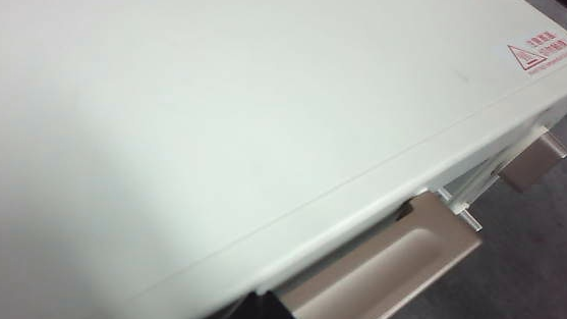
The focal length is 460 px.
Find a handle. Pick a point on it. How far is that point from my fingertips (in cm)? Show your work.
Where the fingertips would meet: at (265, 304), depth ≈ 12.3 cm
Handle: at (352, 295), depth ≈ 13.9 cm
Forward = object depth − fingertip depth = 13.9 − 12.3 = 1.6 cm
Right of the fingertips ≈ 2.6 cm
Down from the fingertips ≈ 0.1 cm
Total distance = √(forward² + right² + down²) = √(1.6² + 2.6² + 0.1²) = 3.1 cm
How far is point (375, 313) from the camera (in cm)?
13.6
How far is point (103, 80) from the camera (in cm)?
15.0
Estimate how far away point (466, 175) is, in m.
0.24
